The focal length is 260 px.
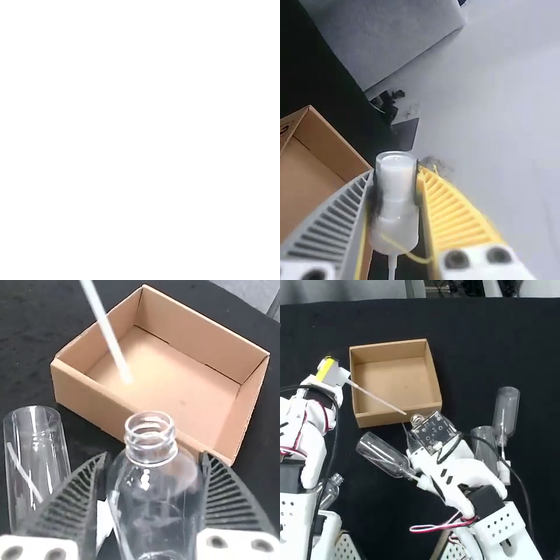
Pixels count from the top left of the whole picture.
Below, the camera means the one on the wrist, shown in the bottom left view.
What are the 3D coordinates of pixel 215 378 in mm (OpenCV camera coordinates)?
(89, -49, 308)

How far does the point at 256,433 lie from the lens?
0.919 feet

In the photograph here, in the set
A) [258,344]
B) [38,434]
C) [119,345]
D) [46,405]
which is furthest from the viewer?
[258,344]

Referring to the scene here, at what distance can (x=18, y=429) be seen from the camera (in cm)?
19.8

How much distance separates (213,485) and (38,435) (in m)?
0.14

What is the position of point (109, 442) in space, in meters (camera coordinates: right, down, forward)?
(-0.028, 0.021, 0.241)

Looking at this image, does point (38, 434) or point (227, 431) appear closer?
point (38, 434)

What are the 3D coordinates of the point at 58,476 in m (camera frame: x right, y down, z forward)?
(-0.059, 0.041, 0.196)

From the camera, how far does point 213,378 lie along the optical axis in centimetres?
30.8

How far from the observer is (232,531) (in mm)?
80

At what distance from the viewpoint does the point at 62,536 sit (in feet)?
0.27

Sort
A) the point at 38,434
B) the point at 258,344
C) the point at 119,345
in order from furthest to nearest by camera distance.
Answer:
1. the point at 258,344
2. the point at 119,345
3. the point at 38,434

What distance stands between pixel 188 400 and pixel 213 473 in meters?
0.18

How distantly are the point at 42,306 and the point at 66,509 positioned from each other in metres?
0.29

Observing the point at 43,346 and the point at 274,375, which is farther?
the point at 274,375

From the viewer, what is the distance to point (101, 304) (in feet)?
1.09

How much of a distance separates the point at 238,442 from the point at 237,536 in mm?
141

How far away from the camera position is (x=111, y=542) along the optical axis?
19.9 cm

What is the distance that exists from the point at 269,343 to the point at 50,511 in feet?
1.23

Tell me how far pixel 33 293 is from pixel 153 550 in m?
0.32

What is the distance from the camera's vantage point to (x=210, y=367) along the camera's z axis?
31.6cm

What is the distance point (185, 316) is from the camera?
0.29m
